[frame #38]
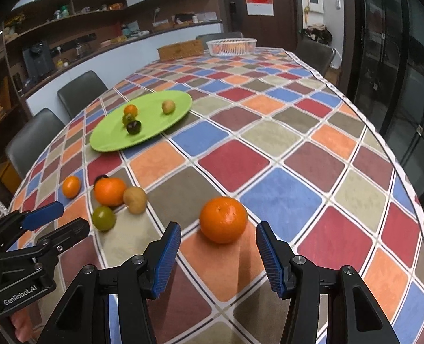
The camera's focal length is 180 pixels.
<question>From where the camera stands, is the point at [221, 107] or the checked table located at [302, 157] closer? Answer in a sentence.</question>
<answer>Of the point at [221, 107] and the checked table located at [302, 157], the one in front from the camera's view is the checked table located at [302, 157].</answer>
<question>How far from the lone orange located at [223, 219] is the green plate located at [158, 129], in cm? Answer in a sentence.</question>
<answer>The real-world distance between the green plate located at [158, 129] and the lone orange located at [223, 219] is approximately 18.9 centimetres.</answer>
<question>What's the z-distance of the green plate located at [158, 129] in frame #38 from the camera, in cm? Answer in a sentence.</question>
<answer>The green plate located at [158, 129] in frame #38 is at a depth of 26.0 centimetres.</answer>
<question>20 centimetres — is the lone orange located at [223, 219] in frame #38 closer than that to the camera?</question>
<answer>Yep</answer>
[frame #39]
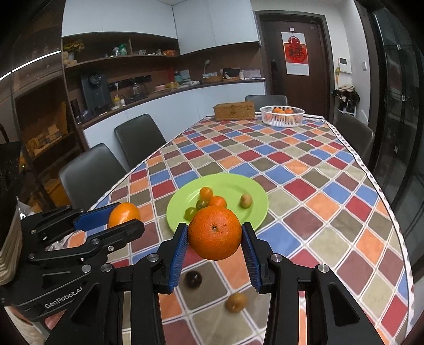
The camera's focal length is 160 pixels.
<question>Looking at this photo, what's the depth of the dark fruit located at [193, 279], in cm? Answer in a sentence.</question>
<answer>The depth of the dark fruit located at [193, 279] is 20.9 centimetres.</answer>
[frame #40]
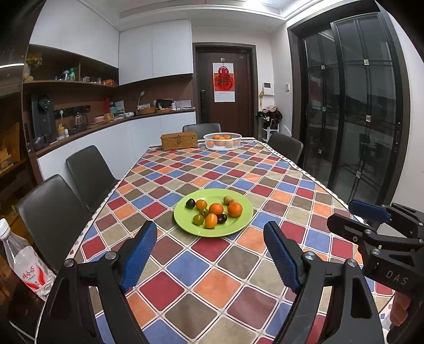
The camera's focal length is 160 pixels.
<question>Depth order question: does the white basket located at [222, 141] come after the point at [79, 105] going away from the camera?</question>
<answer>Nope</answer>
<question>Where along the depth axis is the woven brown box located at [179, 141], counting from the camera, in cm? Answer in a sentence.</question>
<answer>The distance between the lens and the woven brown box located at [179, 141] is 107.4 centimetres.</answer>
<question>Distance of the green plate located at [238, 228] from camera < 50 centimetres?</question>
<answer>Yep</answer>
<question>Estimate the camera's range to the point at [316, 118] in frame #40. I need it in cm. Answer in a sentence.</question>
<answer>The point at [316, 118] in frame #40 is at a depth of 152.5 centimetres.</answer>
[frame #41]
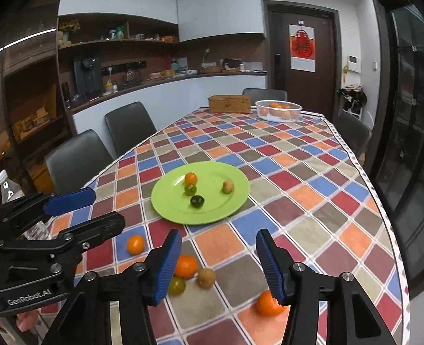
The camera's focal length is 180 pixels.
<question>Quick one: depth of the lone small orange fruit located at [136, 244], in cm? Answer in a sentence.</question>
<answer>The distance from the camera to the lone small orange fruit located at [136, 244] comes out to 25.8 centimetres.</answer>
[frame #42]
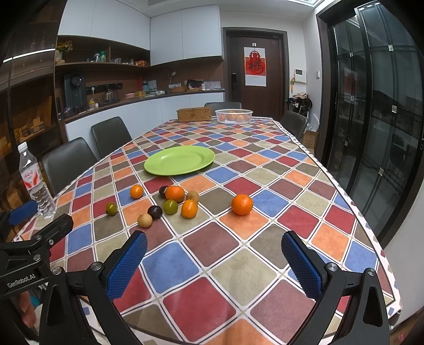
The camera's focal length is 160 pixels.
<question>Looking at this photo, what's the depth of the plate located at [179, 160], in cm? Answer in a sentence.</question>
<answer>The image puts the plate located at [179, 160] at a depth of 50.6 centimetres.</answer>
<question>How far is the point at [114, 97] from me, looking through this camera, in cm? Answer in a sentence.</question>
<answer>Along the camera's viewing axis, the point at [114, 97] is 142.7 centimetres out.</answer>
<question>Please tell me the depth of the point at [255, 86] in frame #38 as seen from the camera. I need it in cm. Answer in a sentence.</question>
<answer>The depth of the point at [255, 86] in frame #38 is 38.0 centimetres.</answer>
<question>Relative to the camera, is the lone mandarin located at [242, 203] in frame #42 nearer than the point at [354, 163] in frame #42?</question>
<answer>Yep</answer>
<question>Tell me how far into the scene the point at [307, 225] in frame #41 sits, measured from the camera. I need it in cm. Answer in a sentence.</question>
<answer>The camera depth at the point at [307, 225] in frame #41 is 28.2 centimetres.</answer>
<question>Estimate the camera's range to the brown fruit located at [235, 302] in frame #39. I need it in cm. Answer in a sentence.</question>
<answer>The brown fruit located at [235, 302] in frame #39 is at a depth of 16.8 centimetres.</answer>
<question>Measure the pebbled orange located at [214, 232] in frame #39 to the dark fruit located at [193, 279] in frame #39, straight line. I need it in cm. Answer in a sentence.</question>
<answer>In the real scene, the pebbled orange located at [214, 232] in frame #39 and the dark fruit located at [193, 279] in frame #39 are separated by 15.5 centimetres, point to point.</answer>
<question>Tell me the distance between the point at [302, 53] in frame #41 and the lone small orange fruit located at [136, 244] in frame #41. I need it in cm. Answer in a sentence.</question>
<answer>The distance from the point at [302, 53] in frame #41 to the lone small orange fruit located at [136, 244] in frame #41 is 251.9 centimetres.</answer>
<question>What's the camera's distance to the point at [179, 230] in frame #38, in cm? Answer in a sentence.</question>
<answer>Measured from the camera, the point at [179, 230] in frame #38 is 12.0 centimetres away.</answer>
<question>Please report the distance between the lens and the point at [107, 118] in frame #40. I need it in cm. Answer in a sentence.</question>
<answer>The image puts the point at [107, 118] in frame #40 at a depth of 167.6 centimetres.</answer>
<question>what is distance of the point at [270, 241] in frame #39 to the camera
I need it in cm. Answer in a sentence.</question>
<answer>The point at [270, 241] in frame #39 appears at a camera distance of 26.2 centimetres.</answer>
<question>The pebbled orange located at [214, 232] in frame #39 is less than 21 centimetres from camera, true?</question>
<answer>Yep</answer>
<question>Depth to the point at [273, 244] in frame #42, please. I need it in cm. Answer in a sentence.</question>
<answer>The range from the camera to the point at [273, 244] in frame #42 is 22.8 centimetres.</answer>
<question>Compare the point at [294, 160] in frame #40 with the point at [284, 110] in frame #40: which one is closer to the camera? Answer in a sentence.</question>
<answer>When the point at [294, 160] in frame #40 and the point at [284, 110] in frame #40 are compared by distance to the camera, the closer is the point at [294, 160] in frame #40.</answer>
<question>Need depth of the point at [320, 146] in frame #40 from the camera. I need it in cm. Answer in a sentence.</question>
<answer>The distance from the camera to the point at [320, 146] in frame #40 comes out to 154.3 centimetres.</answer>
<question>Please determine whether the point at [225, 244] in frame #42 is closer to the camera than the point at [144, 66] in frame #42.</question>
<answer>Yep</answer>
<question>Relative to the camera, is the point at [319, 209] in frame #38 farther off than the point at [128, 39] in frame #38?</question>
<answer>Nope</answer>
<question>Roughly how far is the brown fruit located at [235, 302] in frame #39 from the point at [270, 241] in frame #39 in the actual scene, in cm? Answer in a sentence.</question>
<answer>The 3D distance between the brown fruit located at [235, 302] in frame #39 and the point at [270, 241] in frame #39 comes to 12.8 centimetres.</answer>
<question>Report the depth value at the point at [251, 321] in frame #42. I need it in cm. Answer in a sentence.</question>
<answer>The point at [251, 321] in frame #42 lies at roughly 13.1 centimetres from the camera.</answer>
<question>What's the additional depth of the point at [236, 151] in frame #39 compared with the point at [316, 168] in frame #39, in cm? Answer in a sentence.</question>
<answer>The difference in camera distance, the point at [236, 151] in frame #39 minus the point at [316, 168] in frame #39, is 15.6 centimetres.</answer>
